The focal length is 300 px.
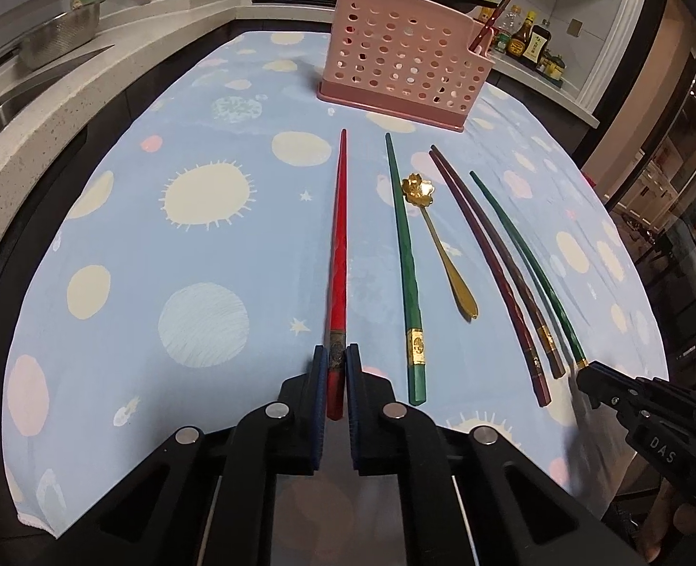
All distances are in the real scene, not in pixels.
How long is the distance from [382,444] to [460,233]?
6.95 inches

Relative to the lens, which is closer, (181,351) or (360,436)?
(360,436)

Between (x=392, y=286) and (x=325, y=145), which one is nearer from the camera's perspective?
(x=392, y=286)

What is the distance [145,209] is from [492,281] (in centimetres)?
24.3

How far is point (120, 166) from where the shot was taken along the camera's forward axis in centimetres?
17.2

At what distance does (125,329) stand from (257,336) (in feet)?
0.239

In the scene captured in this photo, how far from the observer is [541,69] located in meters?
0.819

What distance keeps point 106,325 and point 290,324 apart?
0.339 feet

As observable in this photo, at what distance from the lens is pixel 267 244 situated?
0.545 ft

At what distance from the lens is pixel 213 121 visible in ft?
0.722

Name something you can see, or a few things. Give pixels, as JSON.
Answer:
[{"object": "sauce bottles", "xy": [524, 40]}]

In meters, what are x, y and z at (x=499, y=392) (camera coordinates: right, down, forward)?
(0.088, 0.063, 0.146)

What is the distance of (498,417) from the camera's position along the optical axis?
0.451 ft

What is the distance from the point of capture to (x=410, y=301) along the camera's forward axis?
16.3 cm

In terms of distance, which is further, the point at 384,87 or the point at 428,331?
the point at 384,87

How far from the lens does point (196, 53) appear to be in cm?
36.5

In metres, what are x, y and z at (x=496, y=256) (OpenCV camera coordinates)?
(0.113, -0.020, 0.205)

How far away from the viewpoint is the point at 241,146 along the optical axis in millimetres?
208
